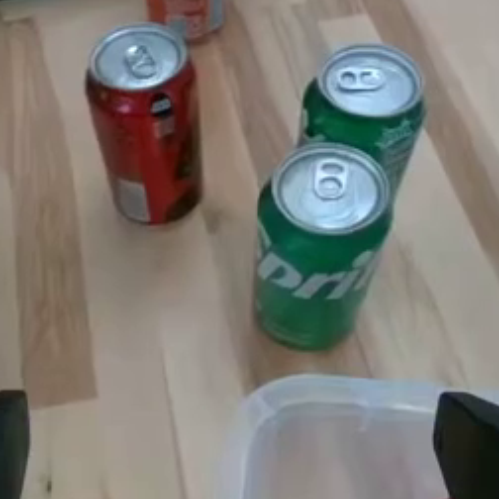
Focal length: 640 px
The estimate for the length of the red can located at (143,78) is 124 millimeters.
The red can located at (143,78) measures 60 millimeters across.
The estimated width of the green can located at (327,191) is 57 millimeters.
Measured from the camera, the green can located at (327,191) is 303 millimeters away.
